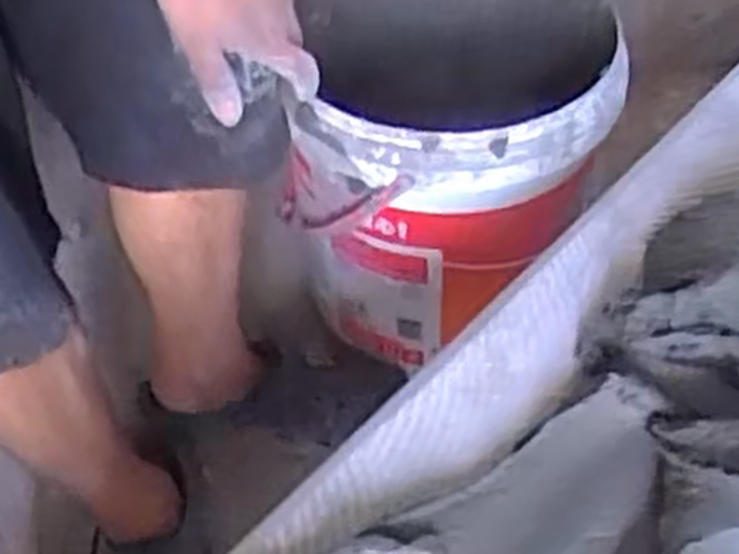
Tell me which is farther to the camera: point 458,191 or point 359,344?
point 359,344

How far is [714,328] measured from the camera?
0.671 meters

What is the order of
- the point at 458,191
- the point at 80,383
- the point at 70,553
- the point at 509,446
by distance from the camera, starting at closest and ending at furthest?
the point at 509,446, the point at 80,383, the point at 458,191, the point at 70,553

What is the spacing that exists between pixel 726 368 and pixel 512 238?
376 millimetres

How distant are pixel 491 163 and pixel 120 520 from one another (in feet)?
1.463

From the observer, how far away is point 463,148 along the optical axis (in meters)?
0.900

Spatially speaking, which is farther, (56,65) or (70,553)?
(70,553)

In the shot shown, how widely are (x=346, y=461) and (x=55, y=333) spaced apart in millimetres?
195

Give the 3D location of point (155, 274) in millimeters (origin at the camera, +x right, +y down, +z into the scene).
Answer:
(-172, -2, 909)

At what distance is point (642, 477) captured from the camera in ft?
2.106

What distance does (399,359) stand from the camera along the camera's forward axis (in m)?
1.097

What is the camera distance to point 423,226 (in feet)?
3.243

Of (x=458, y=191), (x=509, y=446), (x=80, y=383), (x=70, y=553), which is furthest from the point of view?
(x=70, y=553)

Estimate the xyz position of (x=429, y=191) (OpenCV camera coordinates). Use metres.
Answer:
(0.049, -0.071, 0.927)

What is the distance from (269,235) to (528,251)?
0.365 m

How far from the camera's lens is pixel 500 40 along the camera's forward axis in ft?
3.849

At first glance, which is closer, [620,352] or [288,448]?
[620,352]

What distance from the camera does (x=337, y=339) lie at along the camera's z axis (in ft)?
3.714

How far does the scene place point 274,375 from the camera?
1.100 m

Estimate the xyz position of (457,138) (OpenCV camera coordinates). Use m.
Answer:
(0.070, -0.111, 0.898)

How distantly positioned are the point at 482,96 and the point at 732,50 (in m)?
0.411

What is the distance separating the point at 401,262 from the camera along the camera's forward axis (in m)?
1.022

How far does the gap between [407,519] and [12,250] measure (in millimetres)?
273
